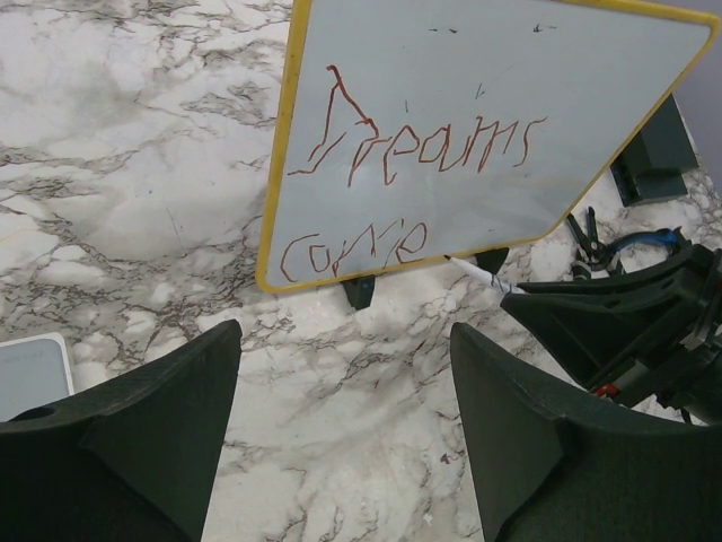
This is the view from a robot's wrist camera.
> Could you estimate how far the point at (490, 162) is from the camera?
[A] 610 millimeters
[B] 1224 millimeters
[C] 2458 millimeters
[D] 304 millimeters
[D]
> Could you estimate how far the point at (177, 524) is from the camera?
[A] 57 millimeters
[B] 100 millimeters
[B]
> Could you estimate how far the point at (183, 19) is from the camera?
[A] 354 millimeters
[B] 162 millimeters
[A]
